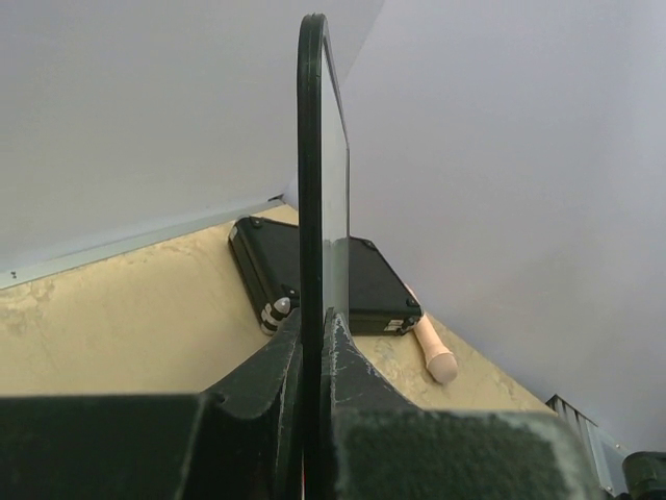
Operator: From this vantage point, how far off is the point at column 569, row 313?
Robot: 0.78 m.
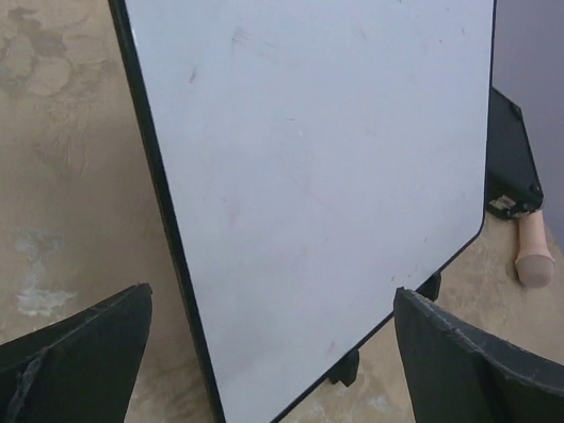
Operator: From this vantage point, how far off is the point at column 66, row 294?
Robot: 0.27 m.
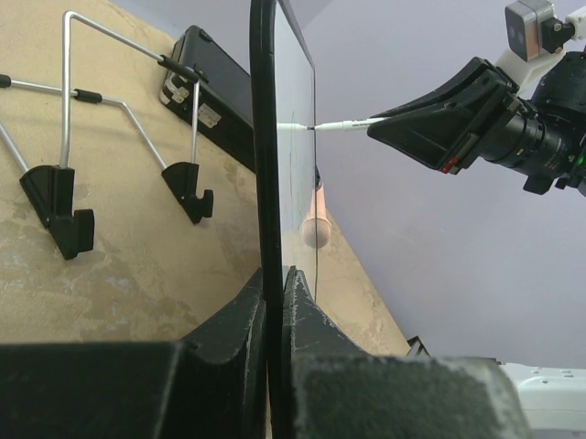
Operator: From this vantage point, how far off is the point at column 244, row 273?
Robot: 0.42 m.
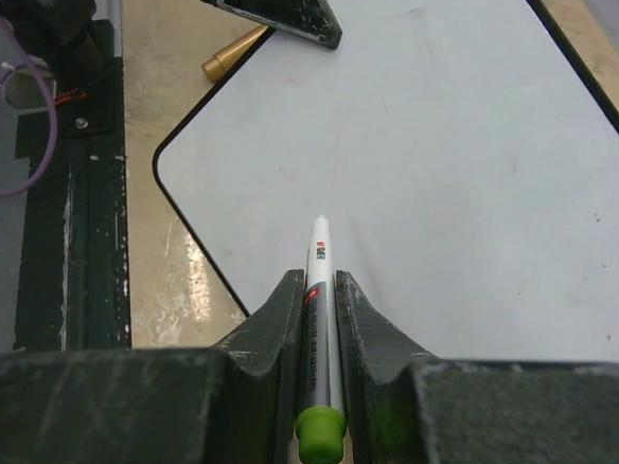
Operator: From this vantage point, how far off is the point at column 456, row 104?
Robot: 0.25 m.
